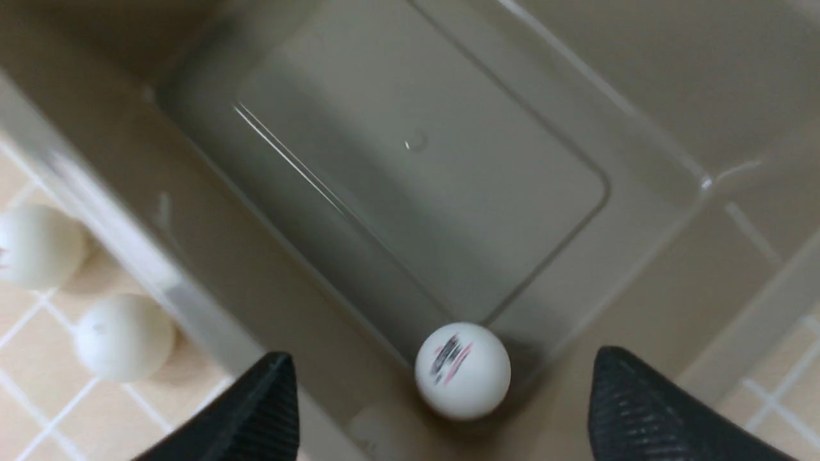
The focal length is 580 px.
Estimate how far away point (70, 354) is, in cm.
28.2
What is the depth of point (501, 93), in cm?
28.4
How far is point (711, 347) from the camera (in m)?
0.180
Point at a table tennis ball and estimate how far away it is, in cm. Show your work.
Pixel: (462, 360)
Edge pixels: (428, 337), (497, 405)
Apparent size = √((497 - 428)² + (405 - 337)²) = 97 px
Real size ≈ 3.9 cm
Depth = focal length · real size / apparent size = 580 · 3.9 / 97 = 23.3 cm
